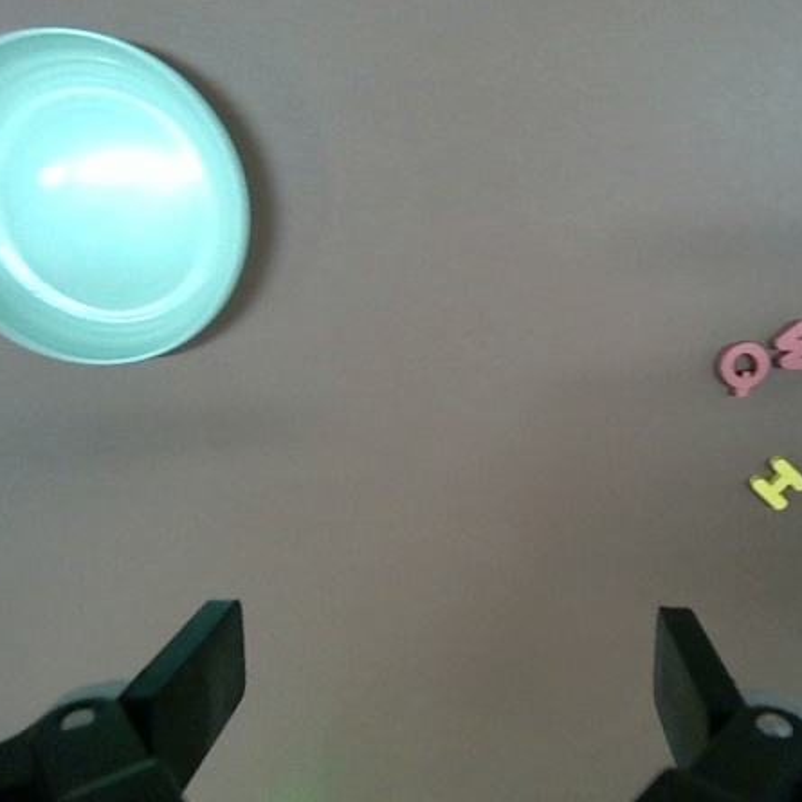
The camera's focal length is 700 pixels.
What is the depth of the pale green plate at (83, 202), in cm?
42.0
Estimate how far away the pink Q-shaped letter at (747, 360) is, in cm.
47.6
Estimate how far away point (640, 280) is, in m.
0.469
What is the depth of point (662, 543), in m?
0.523
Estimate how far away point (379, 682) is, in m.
0.547
